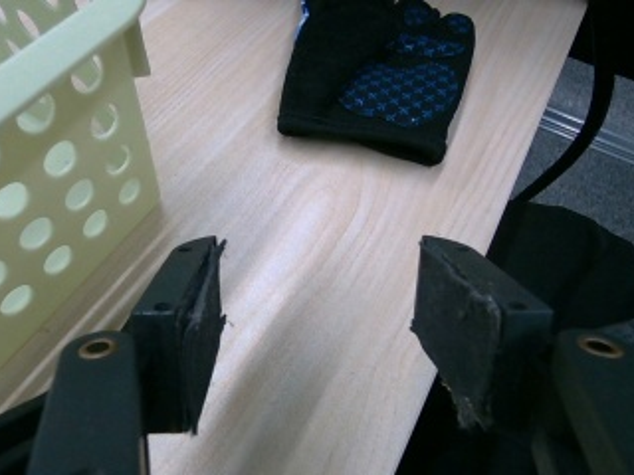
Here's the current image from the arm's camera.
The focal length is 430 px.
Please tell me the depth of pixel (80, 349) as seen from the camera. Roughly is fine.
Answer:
about 6 cm
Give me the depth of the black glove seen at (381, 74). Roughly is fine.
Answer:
about 20 cm
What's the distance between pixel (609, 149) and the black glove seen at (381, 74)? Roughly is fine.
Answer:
about 118 cm
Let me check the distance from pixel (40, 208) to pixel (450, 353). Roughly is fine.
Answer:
about 10 cm
